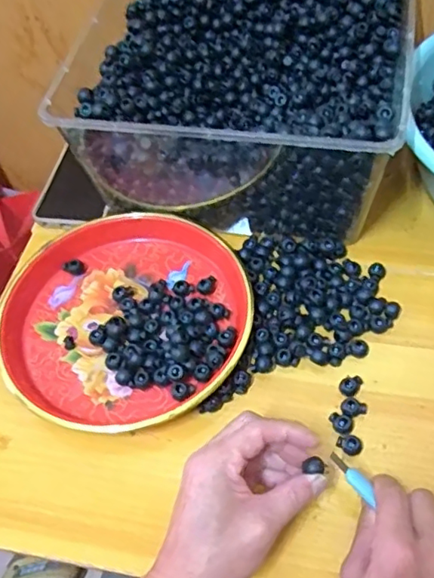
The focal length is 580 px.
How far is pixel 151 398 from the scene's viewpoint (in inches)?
18.83

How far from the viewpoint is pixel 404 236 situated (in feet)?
1.77

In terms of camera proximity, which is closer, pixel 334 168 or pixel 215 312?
pixel 334 168

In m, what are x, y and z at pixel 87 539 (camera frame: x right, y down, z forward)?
(-0.097, 0.188, 0.433)

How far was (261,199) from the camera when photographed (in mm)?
510

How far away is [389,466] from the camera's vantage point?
0.43 metres

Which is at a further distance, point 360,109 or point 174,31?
point 174,31

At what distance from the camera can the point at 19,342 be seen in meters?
0.51

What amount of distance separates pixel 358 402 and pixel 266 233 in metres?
0.18

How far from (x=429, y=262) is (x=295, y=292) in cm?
13.0

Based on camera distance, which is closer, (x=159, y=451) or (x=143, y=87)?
(x=159, y=451)

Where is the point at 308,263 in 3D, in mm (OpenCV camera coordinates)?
(81, -22, 511)

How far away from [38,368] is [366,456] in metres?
0.28

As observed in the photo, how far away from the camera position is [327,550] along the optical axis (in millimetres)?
406

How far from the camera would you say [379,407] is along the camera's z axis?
458mm

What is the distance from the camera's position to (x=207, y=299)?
52.6cm

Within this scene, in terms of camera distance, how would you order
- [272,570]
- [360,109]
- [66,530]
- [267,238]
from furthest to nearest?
[267,238] > [360,109] > [66,530] > [272,570]

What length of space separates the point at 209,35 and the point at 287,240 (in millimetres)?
227

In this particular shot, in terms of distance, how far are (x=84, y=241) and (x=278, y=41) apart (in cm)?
26.8

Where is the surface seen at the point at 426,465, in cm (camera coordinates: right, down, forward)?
(15.8, 13.4, 42.7)

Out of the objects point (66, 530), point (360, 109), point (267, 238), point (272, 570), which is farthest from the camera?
point (267, 238)

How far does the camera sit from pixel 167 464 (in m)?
0.45

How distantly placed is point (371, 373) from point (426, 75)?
0.29m
